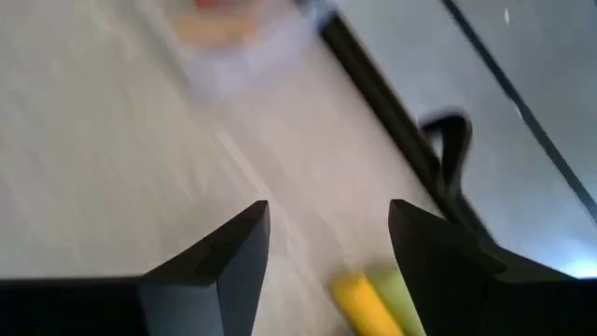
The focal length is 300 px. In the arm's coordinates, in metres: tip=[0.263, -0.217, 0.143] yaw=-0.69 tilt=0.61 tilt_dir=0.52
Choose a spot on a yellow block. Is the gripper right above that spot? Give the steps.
Yellow block: pixel (359, 301)
Spot straight below the gripper: (268, 225)
Gap right in the picture ~ 0.068 m
Gap up in the picture ~ -0.058 m
Picture right, in the arm's axes = (cos(yaw), sin(yaw)) = (cos(-0.69), sin(-0.69)) = (0.771, -0.637)
Picture up, in the arm's axes = (-sin(yaw), cos(yaw)) = (0.637, 0.771)
Move = gap right * picture right + gap up * picture up = 0.068 * (0.771, -0.637) + (-0.058) * (0.637, 0.771) = (0.015, -0.088) m
Target = tip + move = (0.263, -0.217) + (0.015, -0.088) = (0.278, -0.305) m
Distance to move = sqrt(0.015**2 + (-0.088)**2) = 0.089 m
Lined up (within 0.02 m)? 0.089 >= 0.02, so no
